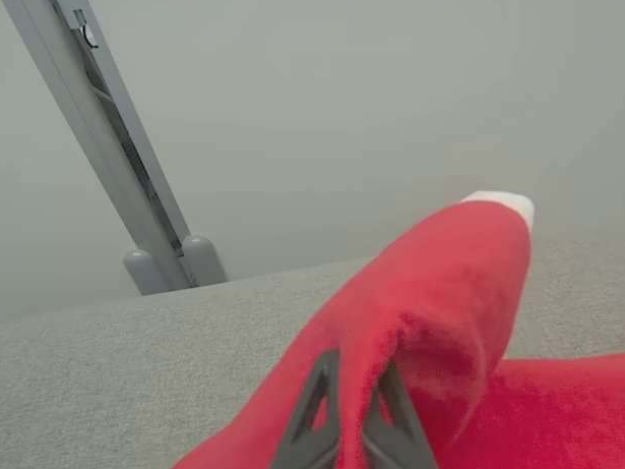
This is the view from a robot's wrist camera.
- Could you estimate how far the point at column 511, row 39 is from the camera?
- Close to 47.8 cm.
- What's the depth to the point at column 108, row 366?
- 32.1 cm or so.
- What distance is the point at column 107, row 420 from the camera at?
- I'd estimate 28.5 cm.
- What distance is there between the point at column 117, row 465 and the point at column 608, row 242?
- Looks like 32.7 cm.
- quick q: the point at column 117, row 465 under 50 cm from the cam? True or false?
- True.
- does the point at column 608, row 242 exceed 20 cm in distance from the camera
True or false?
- True.
